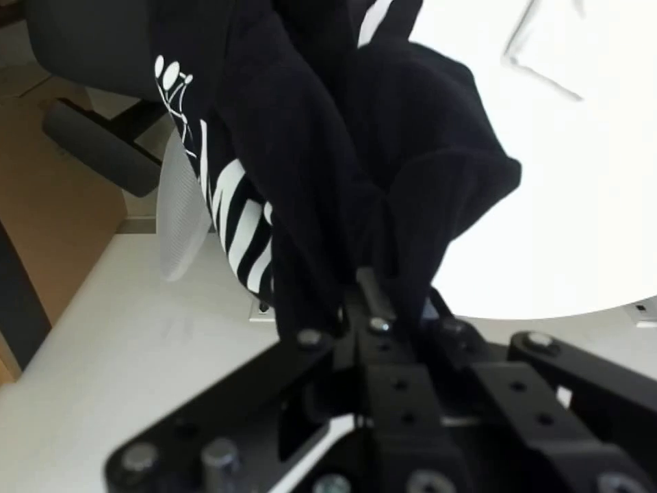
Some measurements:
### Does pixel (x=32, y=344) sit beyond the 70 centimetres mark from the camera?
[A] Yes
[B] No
A

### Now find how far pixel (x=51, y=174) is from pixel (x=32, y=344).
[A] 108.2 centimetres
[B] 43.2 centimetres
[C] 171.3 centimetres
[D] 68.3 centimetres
B

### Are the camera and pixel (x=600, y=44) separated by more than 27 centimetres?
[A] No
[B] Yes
B

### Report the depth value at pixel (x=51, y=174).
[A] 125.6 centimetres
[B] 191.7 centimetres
A

